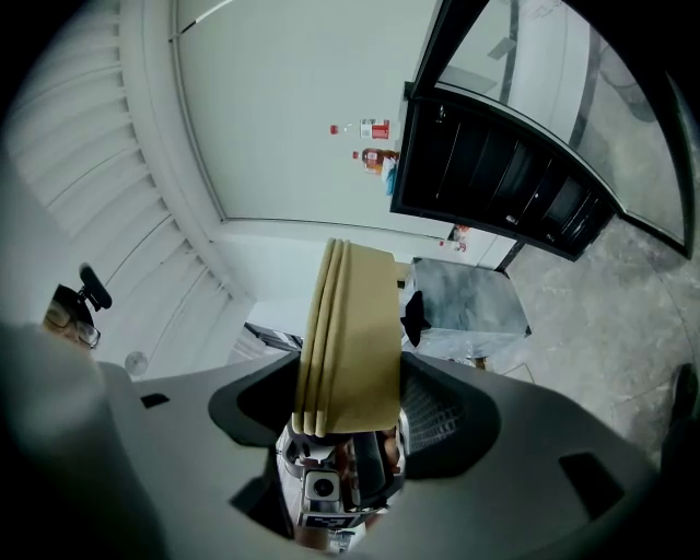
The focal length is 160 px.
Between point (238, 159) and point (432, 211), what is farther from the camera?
point (238, 159)

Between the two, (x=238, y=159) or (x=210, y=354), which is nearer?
(x=238, y=159)

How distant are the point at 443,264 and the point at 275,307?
2.04 metres

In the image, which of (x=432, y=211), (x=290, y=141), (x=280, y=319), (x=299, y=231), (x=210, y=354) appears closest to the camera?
(x=432, y=211)

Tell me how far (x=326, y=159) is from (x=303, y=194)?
0.30 metres

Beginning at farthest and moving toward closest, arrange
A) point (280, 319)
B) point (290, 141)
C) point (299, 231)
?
point (280, 319)
point (299, 231)
point (290, 141)

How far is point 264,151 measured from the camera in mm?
834

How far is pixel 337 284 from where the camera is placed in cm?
10.0

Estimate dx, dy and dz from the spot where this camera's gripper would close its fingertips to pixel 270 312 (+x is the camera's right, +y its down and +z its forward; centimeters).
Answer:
(-116.1, 48.8, 215.8)

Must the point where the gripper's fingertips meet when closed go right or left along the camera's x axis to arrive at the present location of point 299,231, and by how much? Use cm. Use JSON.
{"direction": "left", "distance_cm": 37.2}

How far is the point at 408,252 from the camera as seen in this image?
3.452 ft

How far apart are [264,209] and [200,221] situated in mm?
623

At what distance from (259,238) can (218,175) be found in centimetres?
62.7

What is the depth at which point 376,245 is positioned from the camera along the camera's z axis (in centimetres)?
108.8

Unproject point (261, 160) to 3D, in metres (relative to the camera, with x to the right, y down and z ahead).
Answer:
(-0.577, -0.755, 0.878)

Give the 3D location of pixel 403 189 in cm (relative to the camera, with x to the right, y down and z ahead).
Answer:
(15.6, -25.3, 44.4)

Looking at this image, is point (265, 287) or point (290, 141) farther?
point (265, 287)

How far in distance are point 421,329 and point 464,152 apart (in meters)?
0.82

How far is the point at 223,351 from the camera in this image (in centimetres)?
161.5

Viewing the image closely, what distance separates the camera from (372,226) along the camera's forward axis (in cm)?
117.6

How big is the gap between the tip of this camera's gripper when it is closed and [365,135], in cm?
56.6

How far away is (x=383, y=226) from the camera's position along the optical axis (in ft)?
3.81

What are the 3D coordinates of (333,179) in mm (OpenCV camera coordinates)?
(-108, -600, 951)

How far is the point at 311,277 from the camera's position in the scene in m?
1.44

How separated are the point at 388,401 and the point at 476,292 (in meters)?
1.07

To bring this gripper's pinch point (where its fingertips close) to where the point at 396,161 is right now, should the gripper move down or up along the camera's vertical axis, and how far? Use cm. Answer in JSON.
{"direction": "up", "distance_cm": 41.0}

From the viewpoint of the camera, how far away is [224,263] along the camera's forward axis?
1.53m
